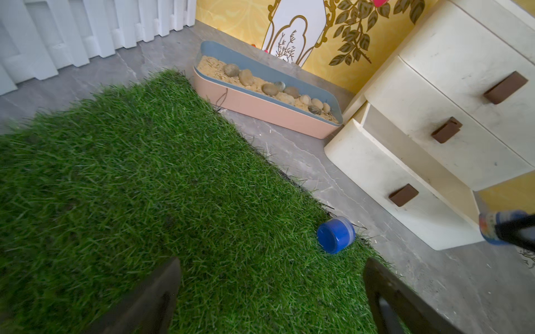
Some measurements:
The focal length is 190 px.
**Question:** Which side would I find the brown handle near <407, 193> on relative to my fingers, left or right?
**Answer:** right

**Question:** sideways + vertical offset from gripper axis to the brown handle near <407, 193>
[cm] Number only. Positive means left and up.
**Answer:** (-21.7, -8.4)

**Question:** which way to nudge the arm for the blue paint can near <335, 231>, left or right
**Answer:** right

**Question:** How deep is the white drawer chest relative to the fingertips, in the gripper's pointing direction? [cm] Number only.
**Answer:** 24.8

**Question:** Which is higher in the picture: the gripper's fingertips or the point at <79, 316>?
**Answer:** the gripper's fingertips

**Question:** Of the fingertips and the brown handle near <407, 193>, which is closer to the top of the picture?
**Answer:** the brown handle near <407, 193>

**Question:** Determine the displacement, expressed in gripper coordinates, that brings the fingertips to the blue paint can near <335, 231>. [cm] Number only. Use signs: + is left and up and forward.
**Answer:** (-7.6, -7.5, 9.6)

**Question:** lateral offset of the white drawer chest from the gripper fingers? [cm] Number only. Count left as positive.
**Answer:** -27.8

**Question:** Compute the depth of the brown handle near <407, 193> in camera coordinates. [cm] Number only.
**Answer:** 29.2

